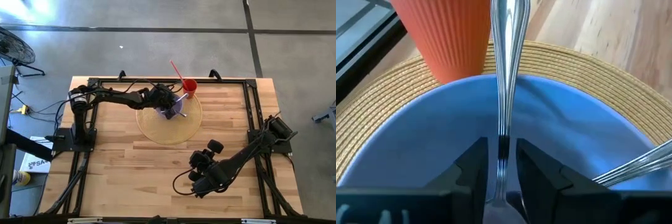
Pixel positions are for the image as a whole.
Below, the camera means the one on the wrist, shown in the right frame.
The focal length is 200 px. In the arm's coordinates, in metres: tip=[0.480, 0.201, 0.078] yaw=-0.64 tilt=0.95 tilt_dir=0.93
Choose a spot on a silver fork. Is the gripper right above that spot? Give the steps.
Silver fork: pixel (651, 165)
Going straight down, the gripper lands at: (506, 149)
Gap right in the picture ≈ 0.064 m
Gap up in the picture ≈ -0.014 m
Picture right, in the arm's axes = (cos(yaw), sin(yaw)) = (cos(-0.64), sin(-0.64)) = (0.802, -0.597)
Picture up, in the arm's axes = (-sin(yaw), cos(yaw)) = (0.597, 0.802)
Move = gap right * picture right + gap up * picture up = 0.064 * (0.802, -0.597) + (-0.014) * (0.597, 0.802) = (0.043, -0.049) m
Goal = tip + move = (0.480, 0.201) + (0.043, -0.049) = (0.523, 0.152) m
Distance to move = sqrt(0.043^2 + (-0.049)^2) = 0.065 m
Lined up (within 0.02 m)? 0.065 >= 0.02, so no
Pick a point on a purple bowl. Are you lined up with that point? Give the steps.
Purple bowl: pixel (411, 149)
Going straight down, the gripper lands at: (506, 149)
Gap right in the picture ≈ -0.055 m
Gap up in the picture ≈ 0.004 m
Picture right, in the arm's axes = (cos(yaw), sin(yaw)) = (cos(-0.64), sin(-0.64)) = (0.802, -0.597)
Picture up, in the arm's axes = (-sin(yaw), cos(yaw)) = (0.597, 0.802)
Move = gap right * picture right + gap up * picture up = -0.055 * (0.802, -0.597) + 0.004 * (0.597, 0.802) = (-0.042, 0.036) m
Goal = tip + move = (0.480, 0.201) + (-0.042, 0.036) = (0.438, 0.237) m
Distance to move = sqrt((-0.042)^2 + 0.036^2) = 0.055 m
Lined up (within 0.02 m)? 0.055 >= 0.02, so no
